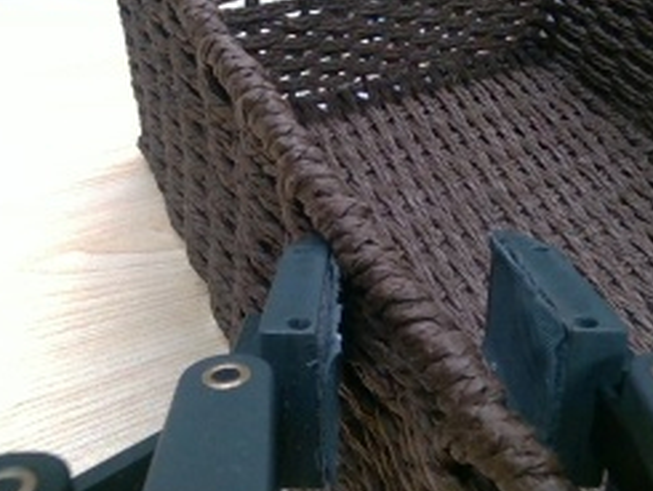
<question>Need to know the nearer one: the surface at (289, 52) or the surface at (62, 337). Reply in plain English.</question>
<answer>Checking the surface at (289, 52) against the surface at (62, 337), the one with less depth is the surface at (62, 337).</answer>
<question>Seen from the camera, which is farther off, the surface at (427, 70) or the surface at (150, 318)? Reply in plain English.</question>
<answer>Of the surface at (427, 70) and the surface at (150, 318), the camera is farther from the surface at (427, 70).</answer>
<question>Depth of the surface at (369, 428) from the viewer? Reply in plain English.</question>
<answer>The distance between the lens and the surface at (369, 428) is 3.8 in.</answer>
